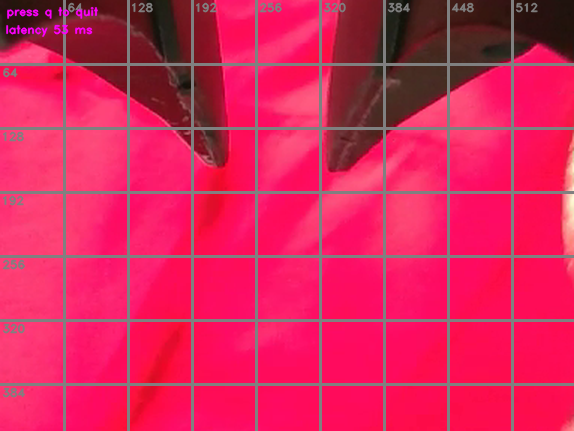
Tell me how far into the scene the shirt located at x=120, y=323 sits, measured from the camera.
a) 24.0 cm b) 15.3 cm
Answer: a) 24.0 cm
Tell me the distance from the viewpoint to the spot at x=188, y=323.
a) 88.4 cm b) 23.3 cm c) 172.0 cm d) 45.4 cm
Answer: b) 23.3 cm
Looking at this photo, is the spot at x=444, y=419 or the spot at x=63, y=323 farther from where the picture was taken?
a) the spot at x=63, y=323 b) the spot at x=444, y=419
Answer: a) the spot at x=63, y=323
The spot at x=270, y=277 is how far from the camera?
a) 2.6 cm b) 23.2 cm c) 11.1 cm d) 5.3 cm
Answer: b) 23.2 cm
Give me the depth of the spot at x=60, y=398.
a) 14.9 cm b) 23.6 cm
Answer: b) 23.6 cm
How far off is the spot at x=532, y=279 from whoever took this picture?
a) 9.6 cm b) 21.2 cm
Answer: b) 21.2 cm
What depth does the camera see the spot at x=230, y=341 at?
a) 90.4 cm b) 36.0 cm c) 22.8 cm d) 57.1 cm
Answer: c) 22.8 cm
